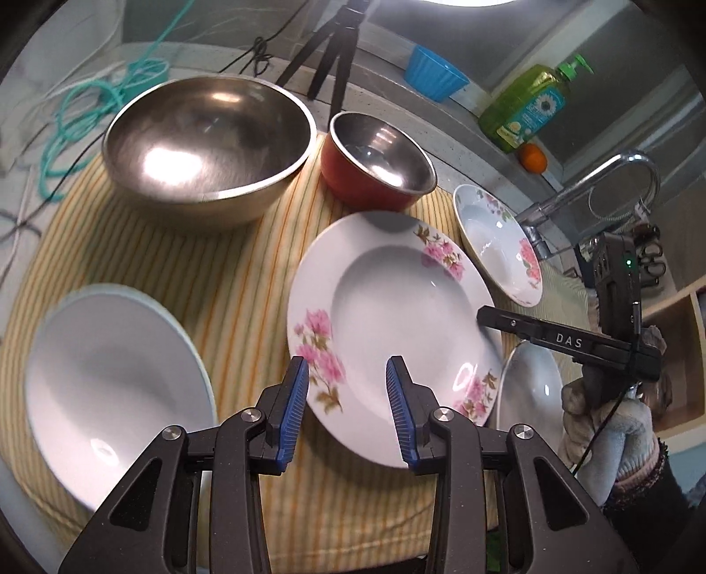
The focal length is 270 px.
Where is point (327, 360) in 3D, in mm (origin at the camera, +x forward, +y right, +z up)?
(161, -13, -41)

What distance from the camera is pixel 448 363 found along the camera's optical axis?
223 millimetres

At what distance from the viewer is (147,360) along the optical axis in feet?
0.358

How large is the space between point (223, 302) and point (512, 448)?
0.173 m

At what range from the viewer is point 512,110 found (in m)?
0.333

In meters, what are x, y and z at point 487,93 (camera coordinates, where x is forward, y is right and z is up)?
(0.398, 0.292, 0.417)

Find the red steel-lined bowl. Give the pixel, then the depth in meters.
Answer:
[375,161], 0.255 meters

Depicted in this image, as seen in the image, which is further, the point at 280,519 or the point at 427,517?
the point at 427,517

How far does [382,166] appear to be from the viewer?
10.18 inches

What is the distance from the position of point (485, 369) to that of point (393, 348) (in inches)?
3.68

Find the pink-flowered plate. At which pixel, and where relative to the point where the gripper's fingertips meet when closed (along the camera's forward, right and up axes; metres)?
(388,331), offset (0.079, 0.032, 0.005)

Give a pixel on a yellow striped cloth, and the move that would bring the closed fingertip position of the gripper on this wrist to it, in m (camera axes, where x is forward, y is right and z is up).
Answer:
(247,265), offset (0.051, -0.070, 0.054)

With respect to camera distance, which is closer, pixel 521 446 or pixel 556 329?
pixel 521 446

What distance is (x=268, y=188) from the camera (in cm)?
13.1

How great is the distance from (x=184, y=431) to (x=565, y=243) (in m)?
0.841

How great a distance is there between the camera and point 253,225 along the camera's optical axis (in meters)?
0.194

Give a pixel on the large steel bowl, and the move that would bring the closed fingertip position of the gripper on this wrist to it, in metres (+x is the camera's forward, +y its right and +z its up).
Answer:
(208, 146), offset (0.038, -0.109, 0.149)

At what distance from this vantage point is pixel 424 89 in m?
0.340

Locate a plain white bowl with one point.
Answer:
(115, 380)

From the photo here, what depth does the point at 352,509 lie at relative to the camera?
149 millimetres

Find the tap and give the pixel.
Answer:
(587, 186)

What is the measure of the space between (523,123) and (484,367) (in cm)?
43.7

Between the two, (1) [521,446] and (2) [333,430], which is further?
(2) [333,430]
